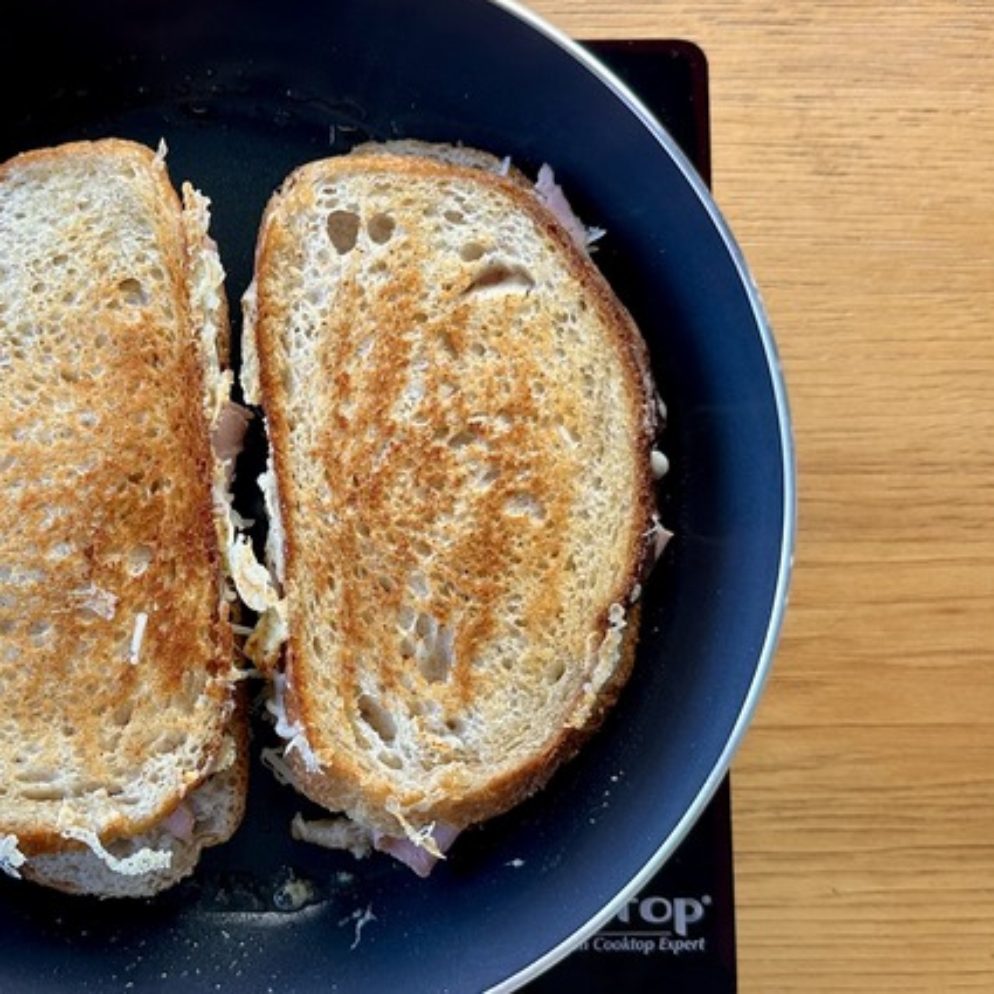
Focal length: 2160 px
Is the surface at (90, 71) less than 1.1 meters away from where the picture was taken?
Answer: Yes.
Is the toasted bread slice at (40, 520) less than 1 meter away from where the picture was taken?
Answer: Yes.
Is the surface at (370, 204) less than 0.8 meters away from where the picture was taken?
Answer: Yes.
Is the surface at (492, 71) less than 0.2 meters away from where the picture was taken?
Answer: No.
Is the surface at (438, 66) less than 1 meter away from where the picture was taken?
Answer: Yes.
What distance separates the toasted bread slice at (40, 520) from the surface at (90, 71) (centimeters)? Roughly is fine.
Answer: ~12 centimeters
